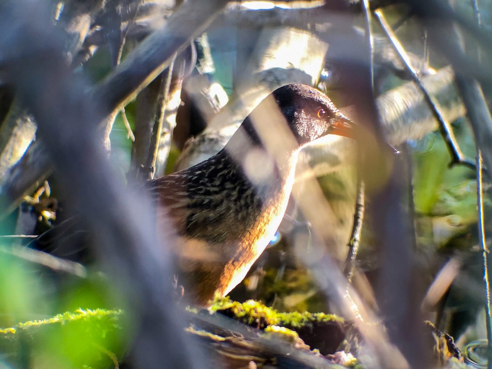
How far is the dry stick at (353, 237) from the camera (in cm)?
382.0
